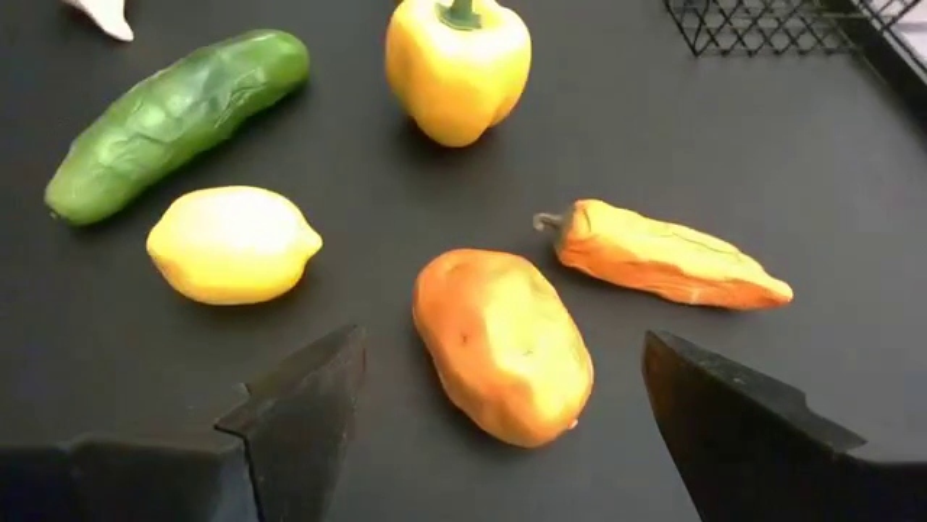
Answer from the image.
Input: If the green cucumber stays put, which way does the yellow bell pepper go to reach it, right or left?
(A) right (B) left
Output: (B)
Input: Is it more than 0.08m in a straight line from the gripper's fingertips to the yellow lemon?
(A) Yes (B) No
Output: (A)
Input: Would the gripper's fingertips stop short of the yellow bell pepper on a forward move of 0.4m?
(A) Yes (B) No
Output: (B)
